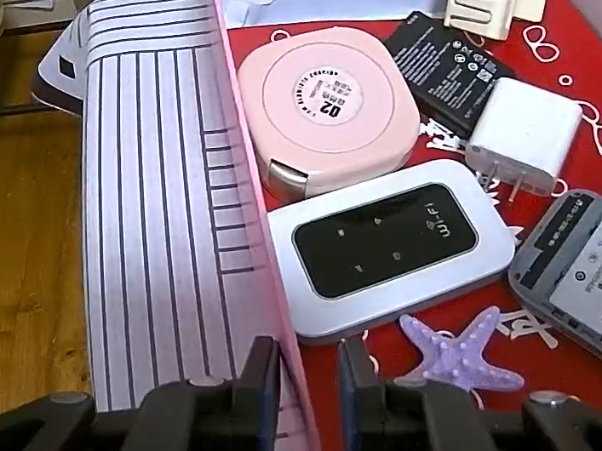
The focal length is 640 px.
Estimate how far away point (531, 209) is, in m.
0.268
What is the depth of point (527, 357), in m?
0.229
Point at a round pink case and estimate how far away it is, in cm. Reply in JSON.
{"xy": [332, 111], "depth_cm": 26.6}
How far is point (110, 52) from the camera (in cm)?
33.3
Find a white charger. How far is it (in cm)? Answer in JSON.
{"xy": [521, 139], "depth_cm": 26.6}
